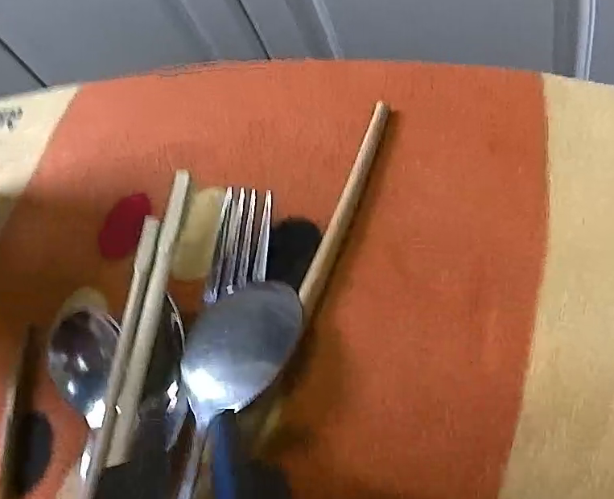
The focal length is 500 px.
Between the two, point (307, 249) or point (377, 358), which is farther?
point (307, 249)

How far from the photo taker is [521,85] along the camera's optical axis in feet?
0.62

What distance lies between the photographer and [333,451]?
140 mm

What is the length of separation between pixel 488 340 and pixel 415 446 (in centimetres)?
3.9

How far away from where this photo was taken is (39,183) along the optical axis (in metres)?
0.25

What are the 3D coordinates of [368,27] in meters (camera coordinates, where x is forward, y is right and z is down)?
(0.512, 0.079, -0.244)

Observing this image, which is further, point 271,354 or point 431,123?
point 431,123

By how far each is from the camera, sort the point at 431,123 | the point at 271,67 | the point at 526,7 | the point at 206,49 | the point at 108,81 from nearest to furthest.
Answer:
the point at 431,123 → the point at 271,67 → the point at 108,81 → the point at 526,7 → the point at 206,49

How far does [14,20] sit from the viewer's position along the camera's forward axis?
620 mm

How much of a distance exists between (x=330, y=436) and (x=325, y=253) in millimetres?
61

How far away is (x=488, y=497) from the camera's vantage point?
0.12 m

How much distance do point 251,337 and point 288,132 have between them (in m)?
0.10

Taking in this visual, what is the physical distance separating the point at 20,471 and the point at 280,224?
145mm

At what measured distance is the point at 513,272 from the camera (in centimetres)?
15.3

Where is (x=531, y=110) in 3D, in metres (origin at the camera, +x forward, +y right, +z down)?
(0.181, 0.093, -0.056)

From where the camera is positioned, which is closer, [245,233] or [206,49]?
[245,233]

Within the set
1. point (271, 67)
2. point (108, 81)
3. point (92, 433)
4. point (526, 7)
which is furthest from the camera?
point (526, 7)

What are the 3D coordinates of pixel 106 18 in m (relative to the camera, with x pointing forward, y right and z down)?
(0.589, -0.253, -0.326)

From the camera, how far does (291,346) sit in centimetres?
14.8

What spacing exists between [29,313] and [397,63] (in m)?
0.20

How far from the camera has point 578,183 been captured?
0.16 metres

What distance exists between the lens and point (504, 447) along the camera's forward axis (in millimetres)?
128

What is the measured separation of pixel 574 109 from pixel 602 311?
8.4cm
